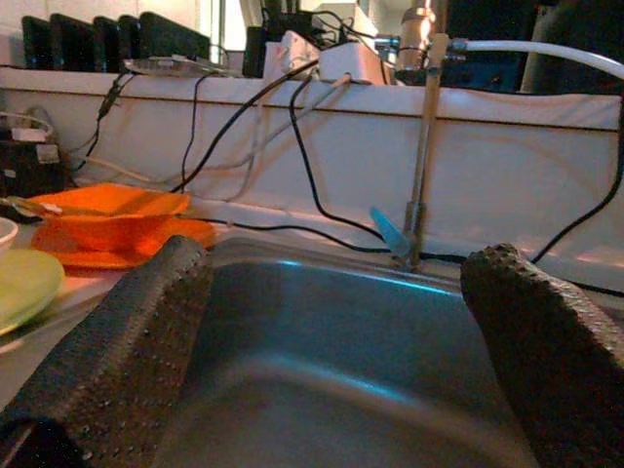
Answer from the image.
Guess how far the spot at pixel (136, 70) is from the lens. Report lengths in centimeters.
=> 61.0 centimeters.
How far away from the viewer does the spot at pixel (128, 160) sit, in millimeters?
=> 707 millimeters.
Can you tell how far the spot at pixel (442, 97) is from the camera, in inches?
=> 18.6 inches.
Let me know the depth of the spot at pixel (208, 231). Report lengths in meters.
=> 0.560 meters.
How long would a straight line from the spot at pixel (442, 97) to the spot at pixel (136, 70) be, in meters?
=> 0.462 meters.
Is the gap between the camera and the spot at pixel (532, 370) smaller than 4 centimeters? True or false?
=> False.
